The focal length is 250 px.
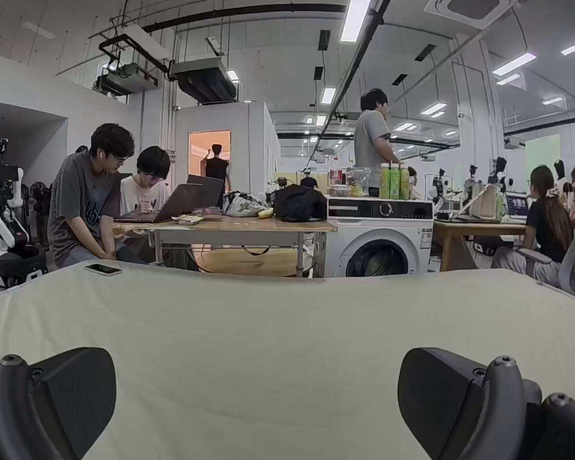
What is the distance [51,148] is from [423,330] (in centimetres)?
558.7

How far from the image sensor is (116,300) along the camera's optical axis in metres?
0.568

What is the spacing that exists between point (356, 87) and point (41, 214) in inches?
358.37

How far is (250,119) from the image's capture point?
5.770m

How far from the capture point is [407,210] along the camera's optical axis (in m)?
1.196

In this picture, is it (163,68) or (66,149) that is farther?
(163,68)

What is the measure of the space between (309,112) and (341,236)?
7492mm

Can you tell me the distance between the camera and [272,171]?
276.85 inches

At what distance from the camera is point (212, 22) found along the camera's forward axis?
4475 mm

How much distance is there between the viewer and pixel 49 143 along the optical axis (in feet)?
10.149

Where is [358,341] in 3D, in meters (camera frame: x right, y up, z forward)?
(0.151, -0.230, 0.487)

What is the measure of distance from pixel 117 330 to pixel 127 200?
1.195 m

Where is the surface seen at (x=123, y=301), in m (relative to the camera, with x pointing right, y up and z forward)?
(-0.437, -0.198, 0.567)

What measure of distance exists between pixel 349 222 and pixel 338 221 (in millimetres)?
53

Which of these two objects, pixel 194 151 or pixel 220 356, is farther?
pixel 194 151

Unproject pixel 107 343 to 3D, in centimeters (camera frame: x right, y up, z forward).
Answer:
(-34.4, -22.8, 37.8)

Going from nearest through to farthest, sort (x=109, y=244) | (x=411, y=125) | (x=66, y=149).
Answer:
1. (x=109, y=244)
2. (x=66, y=149)
3. (x=411, y=125)

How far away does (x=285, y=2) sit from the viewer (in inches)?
132.46

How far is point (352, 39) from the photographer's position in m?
3.370

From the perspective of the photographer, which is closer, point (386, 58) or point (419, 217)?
point (419, 217)

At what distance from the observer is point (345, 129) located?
7791mm

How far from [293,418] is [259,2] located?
5.781m

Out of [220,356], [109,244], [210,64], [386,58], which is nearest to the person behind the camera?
[220,356]
